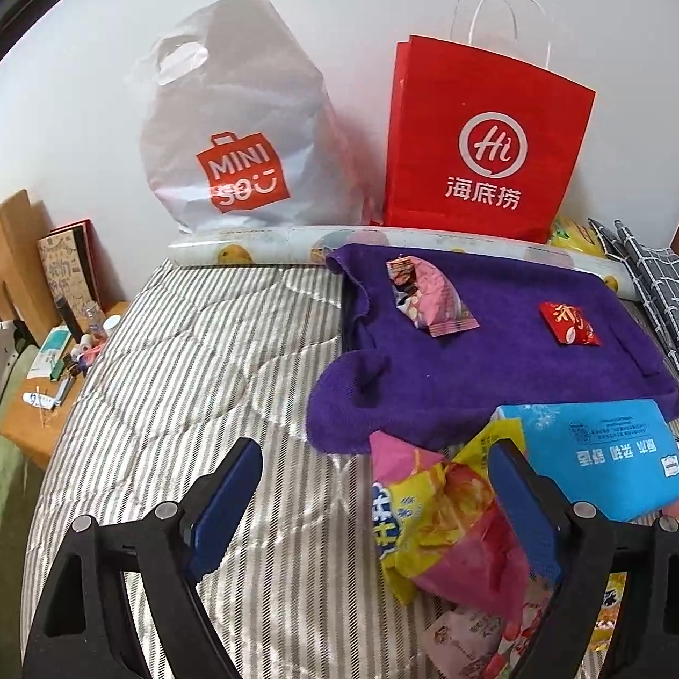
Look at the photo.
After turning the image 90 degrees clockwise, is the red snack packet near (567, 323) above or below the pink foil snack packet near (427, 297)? below
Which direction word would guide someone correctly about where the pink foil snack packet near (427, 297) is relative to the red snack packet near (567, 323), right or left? left
